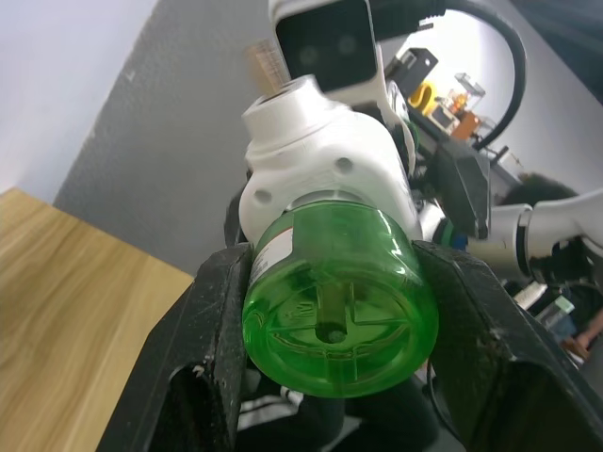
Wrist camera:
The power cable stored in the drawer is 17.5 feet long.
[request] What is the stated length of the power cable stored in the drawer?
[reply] The power cable is 17.5 feet long.
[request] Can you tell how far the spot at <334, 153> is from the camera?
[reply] Roughly 10.7 cm from the viewpoint.
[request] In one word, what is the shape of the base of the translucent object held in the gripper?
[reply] Round
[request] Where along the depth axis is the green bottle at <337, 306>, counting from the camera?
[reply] Approximately 7.8 cm.
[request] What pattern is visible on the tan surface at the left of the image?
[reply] Wood grain
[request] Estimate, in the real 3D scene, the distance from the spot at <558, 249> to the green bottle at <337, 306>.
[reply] Best guess: 26.7 cm.
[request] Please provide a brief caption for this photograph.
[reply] Robot gripper holding a green container
